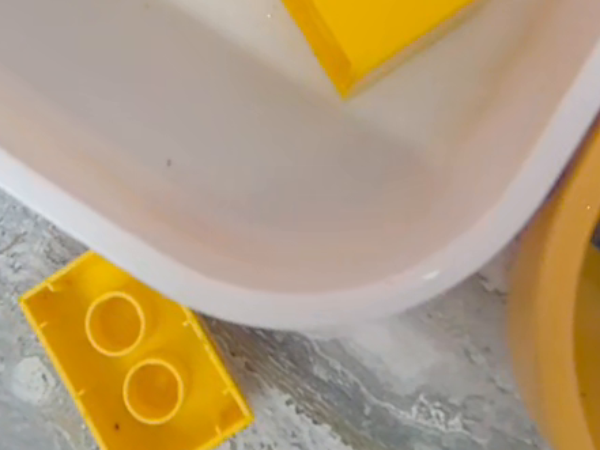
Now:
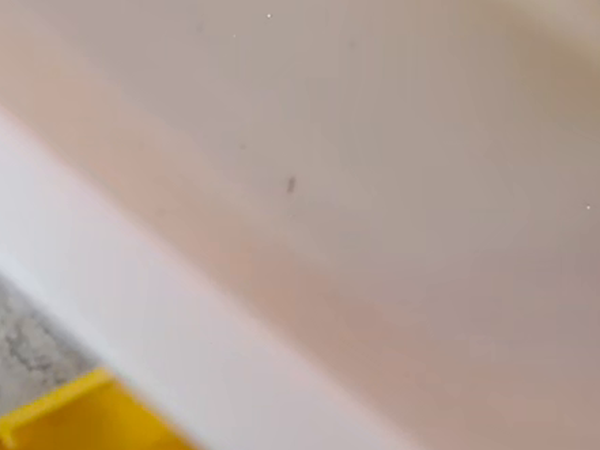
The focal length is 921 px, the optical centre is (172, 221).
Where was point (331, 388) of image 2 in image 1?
[130, 234]
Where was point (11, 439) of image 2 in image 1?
[52, 287]
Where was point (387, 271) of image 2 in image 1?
[216, 198]
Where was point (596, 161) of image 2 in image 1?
[310, 134]
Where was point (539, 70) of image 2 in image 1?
[281, 93]
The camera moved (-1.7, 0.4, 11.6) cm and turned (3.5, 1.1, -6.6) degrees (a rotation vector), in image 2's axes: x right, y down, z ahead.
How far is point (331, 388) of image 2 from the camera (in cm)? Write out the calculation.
In image 1: (130, 234)
Lens distortion: small, but non-square pixels can throw off triangulation
Depth ≈ 3.9 cm
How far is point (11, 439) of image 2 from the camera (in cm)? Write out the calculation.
In image 1: (52, 287)
Lens distortion: small, but non-square pixels can throw off triangulation
Depth ≈ 8.3 cm
